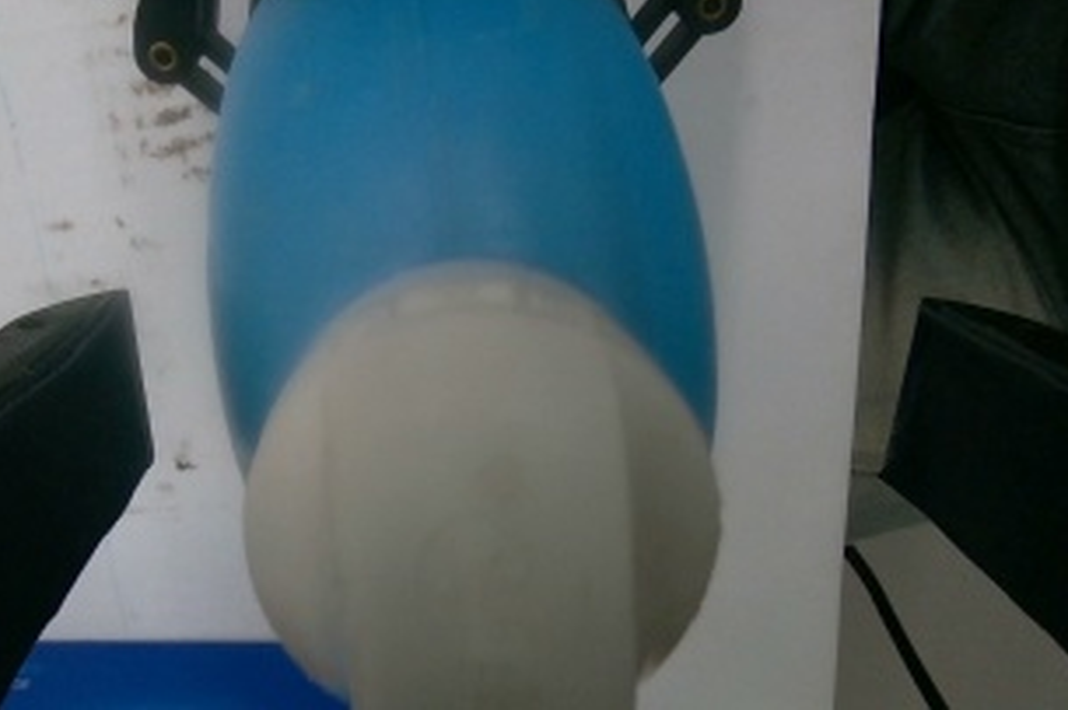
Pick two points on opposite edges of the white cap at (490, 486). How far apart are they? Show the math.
True size ≈ 2.6 cm
Endpoints: (250, 486), (716, 486)
Size in pixels = 716 - 250 = 466 px
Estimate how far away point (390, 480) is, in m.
0.037
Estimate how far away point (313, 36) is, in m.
0.062
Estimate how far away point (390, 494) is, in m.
0.036
